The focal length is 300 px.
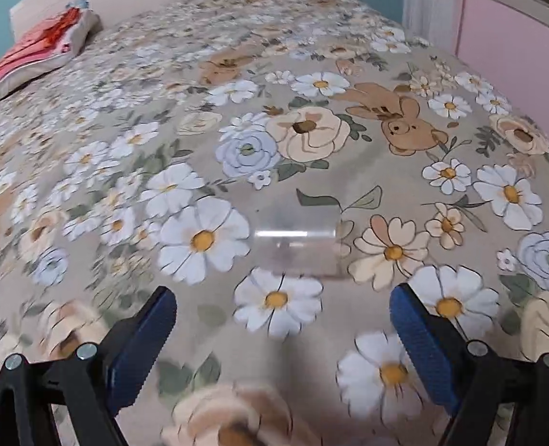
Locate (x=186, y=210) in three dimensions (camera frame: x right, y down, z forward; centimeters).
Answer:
(-8.0, -1.1, 25.9)

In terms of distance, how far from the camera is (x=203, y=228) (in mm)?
242

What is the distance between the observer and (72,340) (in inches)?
7.44

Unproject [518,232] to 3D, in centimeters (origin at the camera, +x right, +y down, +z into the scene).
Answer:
(20.7, 1.0, 18.6)

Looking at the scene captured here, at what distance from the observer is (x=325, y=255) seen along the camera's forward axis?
199 millimetres

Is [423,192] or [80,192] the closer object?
[423,192]

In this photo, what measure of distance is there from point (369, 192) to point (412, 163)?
6.0 cm

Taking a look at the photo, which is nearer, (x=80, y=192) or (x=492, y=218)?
(x=492, y=218)

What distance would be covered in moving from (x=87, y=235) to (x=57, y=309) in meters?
0.08

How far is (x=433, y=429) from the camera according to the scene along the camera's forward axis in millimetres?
121

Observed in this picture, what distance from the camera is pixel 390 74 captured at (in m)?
0.37

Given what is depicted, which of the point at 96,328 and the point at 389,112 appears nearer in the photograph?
the point at 96,328

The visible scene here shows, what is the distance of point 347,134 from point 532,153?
9.18 inches

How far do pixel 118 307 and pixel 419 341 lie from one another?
0.698 ft

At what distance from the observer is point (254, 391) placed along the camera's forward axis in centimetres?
15.8

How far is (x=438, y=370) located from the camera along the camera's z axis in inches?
2.75

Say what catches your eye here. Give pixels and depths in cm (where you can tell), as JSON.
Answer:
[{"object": "clear plastic cup", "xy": [296, 244]}, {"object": "bedspread", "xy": [138, 141], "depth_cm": 34.9}]

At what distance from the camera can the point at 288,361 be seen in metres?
0.17
